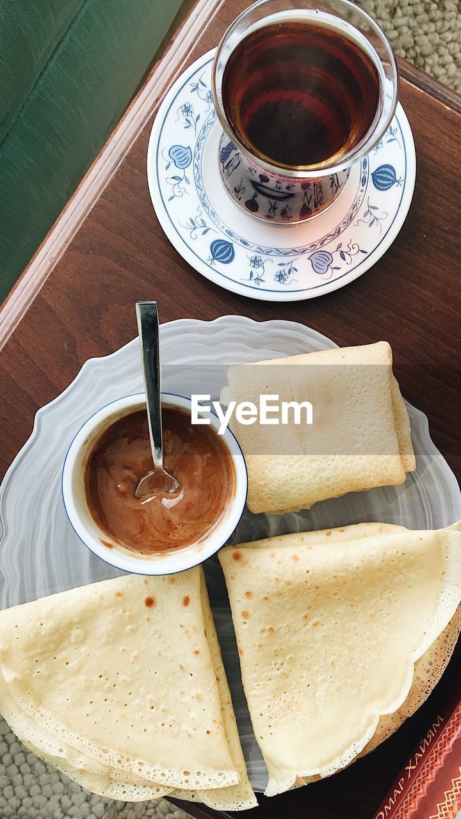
The camera sees the point at (424, 577) at a depth of 538 millimeters.
Measured from the camera, the metal spoon is 501 millimeters away.
The segment joining the metal spoon near (152, 403) and the saucer with blue floral pattern near (255, 238) has a length of 100 millimeters.
In camera coordinates, the saucer with blue floral pattern has a depth of 539 millimeters.
The folded crepe near (335, 429) is at a depth of 534 millimeters.
The point at (383, 512) is at a depth of 548 millimeters.
The chocolate spread in bowl near (159, 508) lies at roughly 530 millimeters from the camera.
